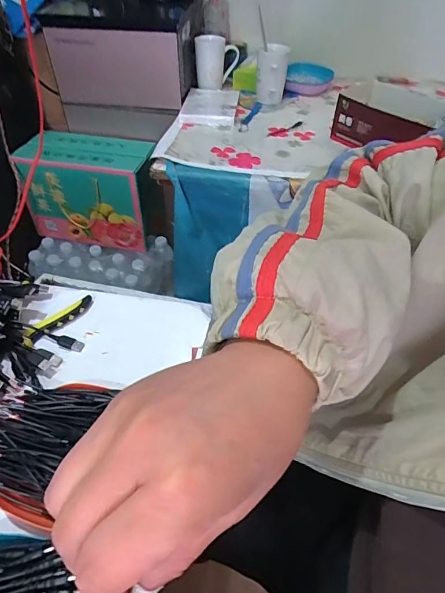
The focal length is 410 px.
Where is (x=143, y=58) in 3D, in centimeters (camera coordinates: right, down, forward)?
(-17.0, -51.0, 87.1)

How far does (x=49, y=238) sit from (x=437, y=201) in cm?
104.8

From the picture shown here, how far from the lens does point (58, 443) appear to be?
0.372 m

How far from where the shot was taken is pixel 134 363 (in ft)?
1.637

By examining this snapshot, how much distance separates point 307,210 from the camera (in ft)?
0.912

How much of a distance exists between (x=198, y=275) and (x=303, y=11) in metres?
0.598

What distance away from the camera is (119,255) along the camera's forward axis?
3.512ft

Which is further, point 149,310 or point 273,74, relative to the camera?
point 273,74

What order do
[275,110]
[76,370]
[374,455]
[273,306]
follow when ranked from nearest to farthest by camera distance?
1. [273,306]
2. [374,455]
3. [76,370]
4. [275,110]

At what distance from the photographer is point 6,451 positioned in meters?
0.372

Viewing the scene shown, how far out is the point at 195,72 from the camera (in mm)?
1007

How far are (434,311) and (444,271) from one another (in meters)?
0.033

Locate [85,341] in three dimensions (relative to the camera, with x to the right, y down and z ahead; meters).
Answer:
(-0.176, 0.058, 0.524)

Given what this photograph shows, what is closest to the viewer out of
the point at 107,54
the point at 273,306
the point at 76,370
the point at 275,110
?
the point at 273,306

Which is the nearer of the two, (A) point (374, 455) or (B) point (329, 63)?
(A) point (374, 455)

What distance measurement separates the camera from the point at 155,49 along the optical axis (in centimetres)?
85.5

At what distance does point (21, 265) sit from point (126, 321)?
642mm

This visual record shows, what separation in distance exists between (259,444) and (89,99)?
3.368ft

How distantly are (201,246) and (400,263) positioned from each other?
0.689 m

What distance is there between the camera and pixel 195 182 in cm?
78.7

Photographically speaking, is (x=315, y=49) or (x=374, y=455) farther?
(x=315, y=49)

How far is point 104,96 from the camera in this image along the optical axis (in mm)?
956

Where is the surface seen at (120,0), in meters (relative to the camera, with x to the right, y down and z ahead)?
(-0.242, -0.703, 0.966)
